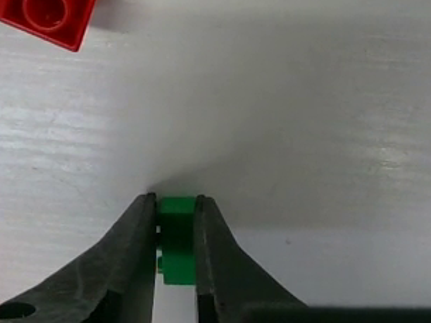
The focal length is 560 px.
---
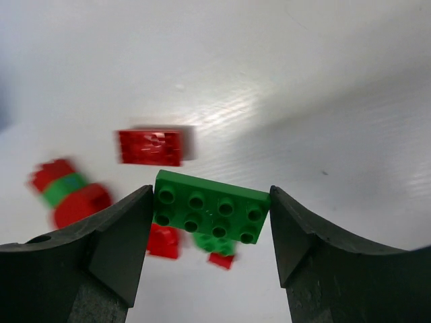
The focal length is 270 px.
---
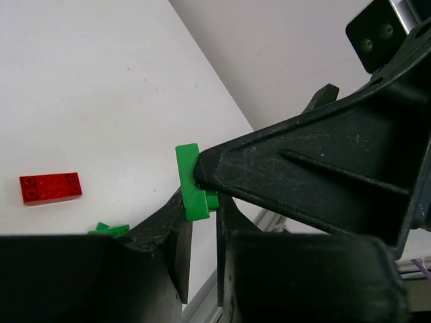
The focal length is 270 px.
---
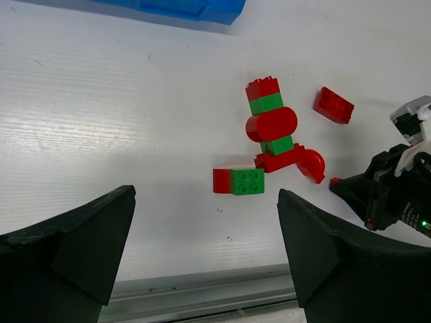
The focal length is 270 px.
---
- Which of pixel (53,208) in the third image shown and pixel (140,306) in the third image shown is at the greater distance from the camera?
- Pixel (53,208) in the third image shown is deeper.
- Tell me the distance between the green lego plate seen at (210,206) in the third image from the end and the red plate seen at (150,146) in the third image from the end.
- ~11.3 cm
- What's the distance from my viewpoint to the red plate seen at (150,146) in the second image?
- Looks like 23.4 cm.
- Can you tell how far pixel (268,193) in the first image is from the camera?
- The camera is 14.8 cm from pixel (268,193) in the first image.
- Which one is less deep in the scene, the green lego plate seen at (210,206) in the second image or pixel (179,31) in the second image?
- The green lego plate seen at (210,206) in the second image is closer.
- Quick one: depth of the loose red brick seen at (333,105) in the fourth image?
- Approximately 38.8 cm.
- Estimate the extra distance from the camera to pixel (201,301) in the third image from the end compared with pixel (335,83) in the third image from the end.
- The gap is 9.1 cm.
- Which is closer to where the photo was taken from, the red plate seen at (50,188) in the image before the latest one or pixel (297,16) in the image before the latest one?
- Pretty sure it's the red plate seen at (50,188) in the image before the latest one.
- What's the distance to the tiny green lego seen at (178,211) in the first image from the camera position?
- Maybe 14.2 cm.
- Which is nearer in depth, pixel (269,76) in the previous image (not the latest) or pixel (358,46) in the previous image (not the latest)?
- That's pixel (358,46) in the previous image (not the latest).
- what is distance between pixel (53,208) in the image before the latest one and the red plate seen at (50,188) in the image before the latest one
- My estimate is 2.8 cm.
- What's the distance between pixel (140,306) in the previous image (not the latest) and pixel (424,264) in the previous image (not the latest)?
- It's about 80.8 cm.
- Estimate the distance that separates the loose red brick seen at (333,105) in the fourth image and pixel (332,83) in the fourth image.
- Estimated: 4.6 cm.
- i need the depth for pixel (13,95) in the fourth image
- The camera is 27.0 cm from pixel (13,95) in the fourth image.
